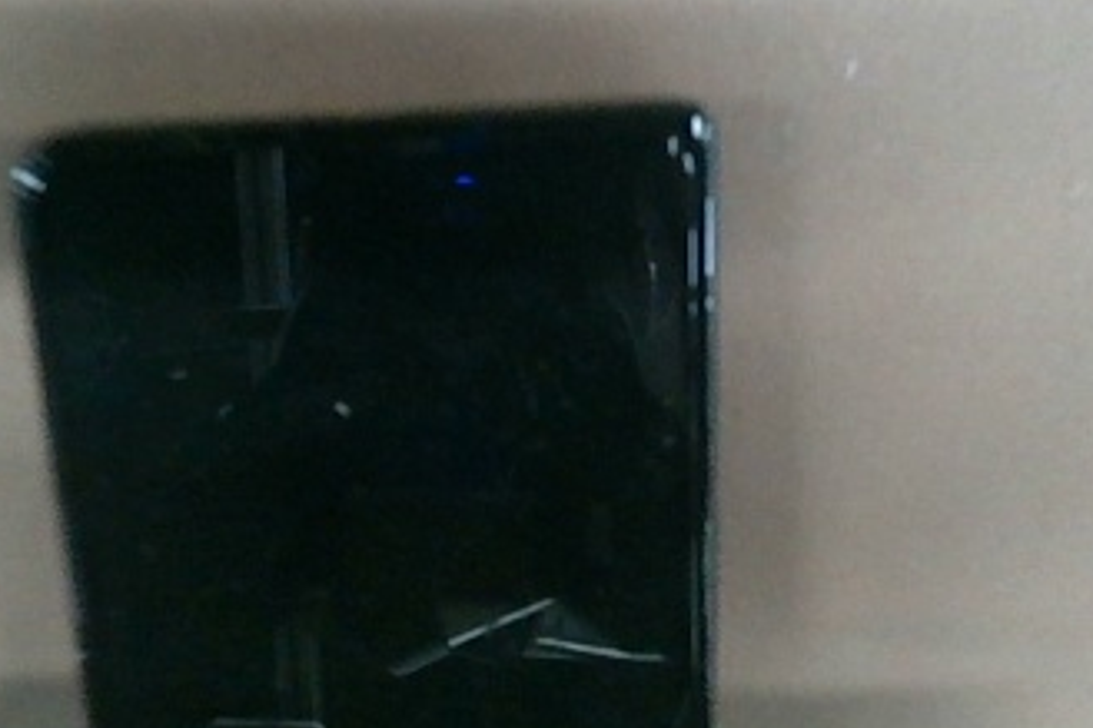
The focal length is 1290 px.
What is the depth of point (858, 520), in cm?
14.7
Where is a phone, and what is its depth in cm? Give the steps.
Pixel: (377, 387)
Opposite edges: (78, 608), (709, 608)
Size in pixels = 709 - 78 = 631 px
Real size ≈ 6.9 cm
Distance = focal length · real size / size in pixels = 1290 · 6.9 / 631 = 14.1 cm
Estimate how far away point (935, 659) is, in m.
0.152
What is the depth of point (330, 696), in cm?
14.1
